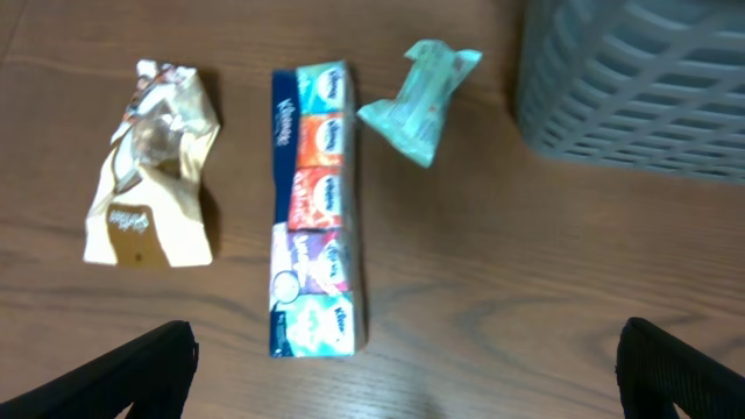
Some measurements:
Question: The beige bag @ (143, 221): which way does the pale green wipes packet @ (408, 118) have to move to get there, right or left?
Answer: left

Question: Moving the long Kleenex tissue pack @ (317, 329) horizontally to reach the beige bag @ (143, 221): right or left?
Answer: left

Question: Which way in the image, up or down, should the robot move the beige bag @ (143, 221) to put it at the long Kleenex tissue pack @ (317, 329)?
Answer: down

